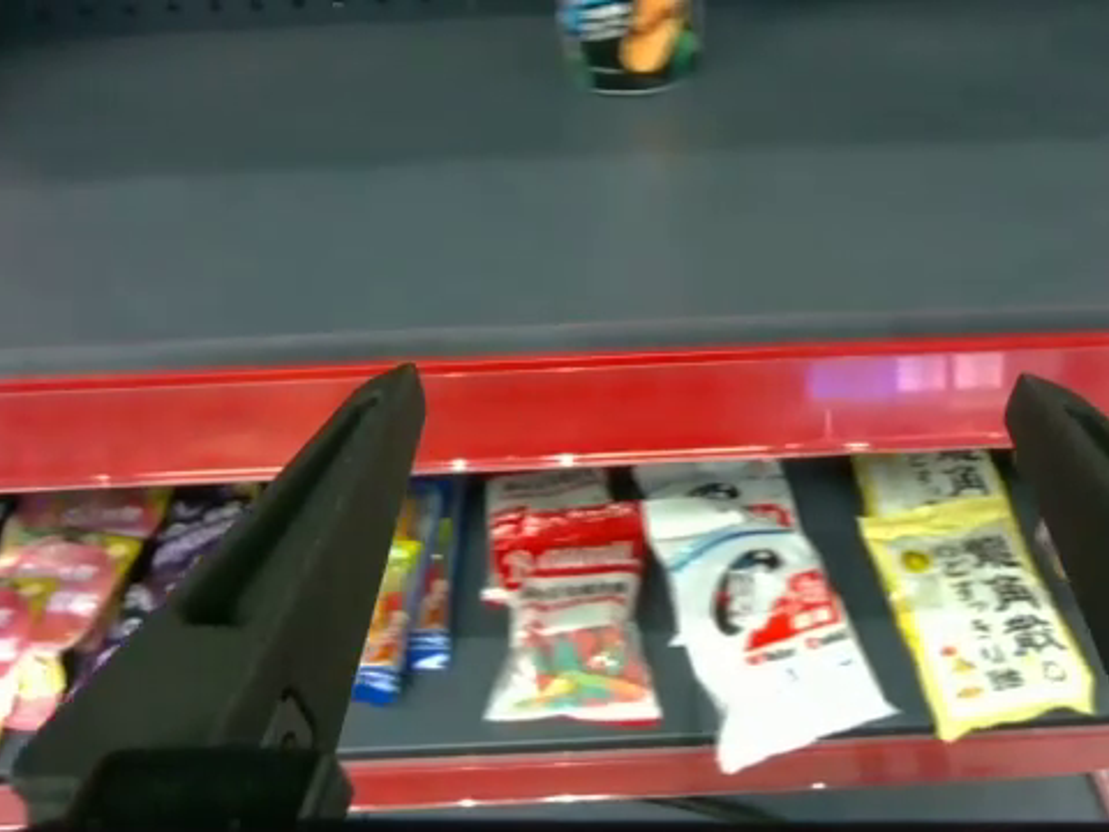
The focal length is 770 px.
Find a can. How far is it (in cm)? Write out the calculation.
Pixel: (631, 38)
Edge pixels: (564, 47), (698, 47)
Span in the image = 698 - 564 = 134 px
Physical span ≈ 5.6 cm
Distance = focal length · physical span / span in the image = 770 · 5.6 / 134 = 32.2 cm
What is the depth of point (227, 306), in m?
0.23
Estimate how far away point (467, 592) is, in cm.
54.1
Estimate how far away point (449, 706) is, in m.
0.49
